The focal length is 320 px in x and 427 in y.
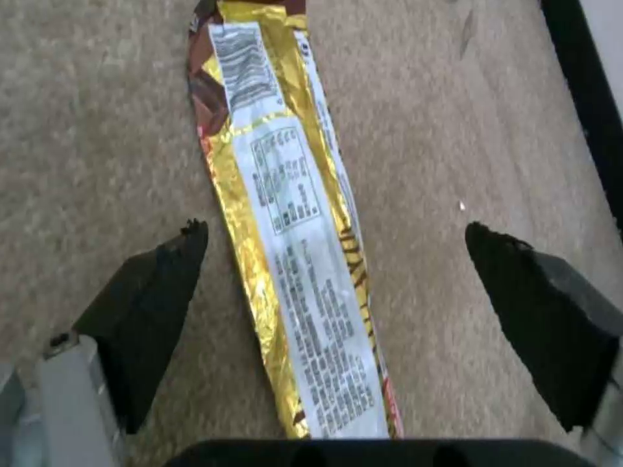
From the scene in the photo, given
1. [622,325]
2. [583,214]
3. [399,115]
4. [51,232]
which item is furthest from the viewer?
[583,214]

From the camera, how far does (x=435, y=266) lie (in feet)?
0.673

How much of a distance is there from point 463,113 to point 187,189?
9.74 inches

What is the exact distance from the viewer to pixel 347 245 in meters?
0.137

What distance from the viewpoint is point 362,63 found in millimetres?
201

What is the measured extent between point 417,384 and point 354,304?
0.235ft

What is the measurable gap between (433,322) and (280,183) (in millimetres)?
122

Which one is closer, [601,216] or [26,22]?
[26,22]

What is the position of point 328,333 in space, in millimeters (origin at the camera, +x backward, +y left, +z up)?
(-122, -6, -28)

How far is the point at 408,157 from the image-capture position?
211 millimetres

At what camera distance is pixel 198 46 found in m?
0.132

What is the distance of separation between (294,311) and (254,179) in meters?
0.041

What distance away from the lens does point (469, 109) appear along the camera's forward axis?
0.936ft

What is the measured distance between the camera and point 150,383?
8.3 cm

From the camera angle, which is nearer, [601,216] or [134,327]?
[134,327]

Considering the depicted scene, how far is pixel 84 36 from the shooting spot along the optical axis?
10.8cm

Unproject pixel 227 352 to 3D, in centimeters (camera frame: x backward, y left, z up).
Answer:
(-11.6, 3.1, -3.2)
